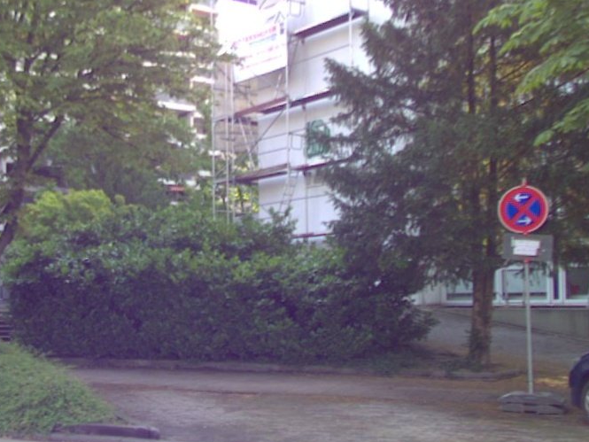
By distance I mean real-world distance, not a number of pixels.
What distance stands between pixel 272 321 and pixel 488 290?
34.6ft

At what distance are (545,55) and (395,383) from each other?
5275 mm

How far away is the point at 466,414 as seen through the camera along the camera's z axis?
35.3 ft

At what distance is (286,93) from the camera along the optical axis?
27.8 meters

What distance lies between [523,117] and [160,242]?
7943mm

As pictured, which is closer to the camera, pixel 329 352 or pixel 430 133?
pixel 430 133

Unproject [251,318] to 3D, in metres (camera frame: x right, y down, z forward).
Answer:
(-0.82, 1.79, 16.71)

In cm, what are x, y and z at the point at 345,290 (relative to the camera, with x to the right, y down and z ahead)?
(87, 121, 1617)

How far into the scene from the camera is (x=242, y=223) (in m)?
20.2

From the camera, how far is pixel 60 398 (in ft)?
32.7

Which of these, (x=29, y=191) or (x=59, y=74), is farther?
(x=29, y=191)

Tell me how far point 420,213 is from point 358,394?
3.37 m

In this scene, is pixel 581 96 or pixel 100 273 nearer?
pixel 581 96

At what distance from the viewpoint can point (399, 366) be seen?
51.9 ft

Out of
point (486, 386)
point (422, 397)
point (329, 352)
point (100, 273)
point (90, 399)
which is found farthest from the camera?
point (100, 273)

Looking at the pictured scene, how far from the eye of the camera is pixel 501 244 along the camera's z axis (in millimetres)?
14988

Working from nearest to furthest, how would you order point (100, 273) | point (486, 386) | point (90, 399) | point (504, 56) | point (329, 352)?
1. point (90, 399)
2. point (486, 386)
3. point (504, 56)
4. point (329, 352)
5. point (100, 273)

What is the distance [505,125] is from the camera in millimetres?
13730

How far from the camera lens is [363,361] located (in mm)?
16059

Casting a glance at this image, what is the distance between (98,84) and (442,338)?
775 cm

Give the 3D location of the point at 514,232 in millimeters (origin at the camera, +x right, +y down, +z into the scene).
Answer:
(3340, 197, 14687)

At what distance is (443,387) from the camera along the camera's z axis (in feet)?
43.4

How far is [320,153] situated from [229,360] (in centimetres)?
1107
